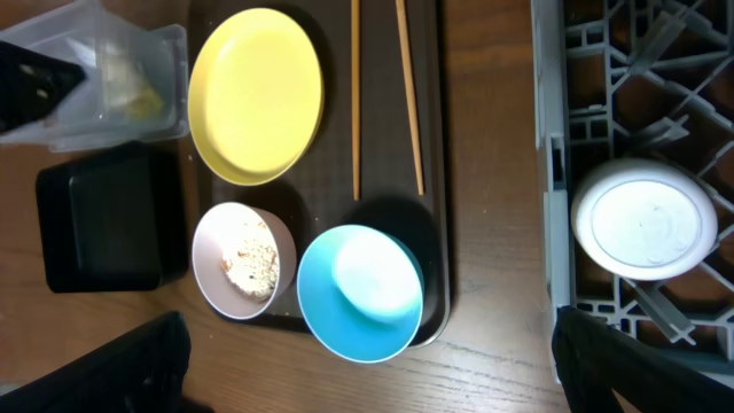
Question: The yellow plate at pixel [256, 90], left or right of the fingertips, and how much? (in cm)
Answer: Best guess: 12.0 cm to the left.

Question: What forward distance along the tool axis separates the fingertips from the light blue bowl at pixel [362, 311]? (in cm)
Answer: Approx. 21.8 cm.

Question: Which direction along the image's vertical axis must the gripper shift to point at the yellow plate?
Answer: It has to go up to point at the yellow plate.

Question: What forward distance along the tool axis separates the fingertips from the yellow plate? (in cm)
Answer: Close to 35.0 cm.

